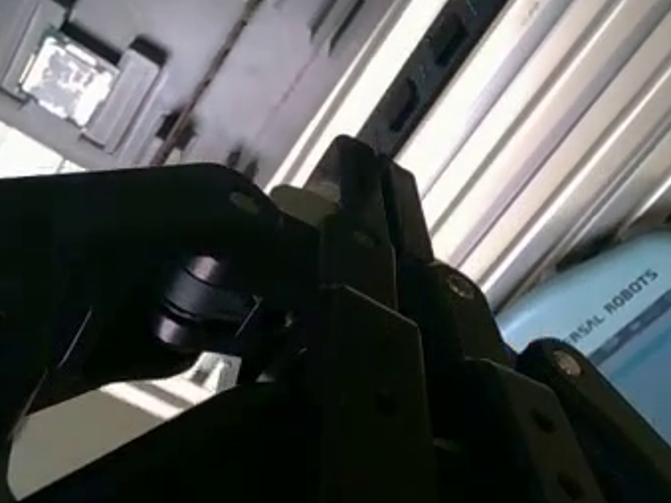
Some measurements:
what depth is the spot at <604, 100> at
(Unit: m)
0.368 m.

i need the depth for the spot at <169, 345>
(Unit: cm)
10.5 cm.

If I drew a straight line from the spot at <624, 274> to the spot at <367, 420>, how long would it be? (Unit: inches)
13.0 in.

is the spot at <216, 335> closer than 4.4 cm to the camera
Nope.

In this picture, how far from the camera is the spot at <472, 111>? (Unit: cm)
37.4 cm.

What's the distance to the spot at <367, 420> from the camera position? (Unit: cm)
7.8 cm.

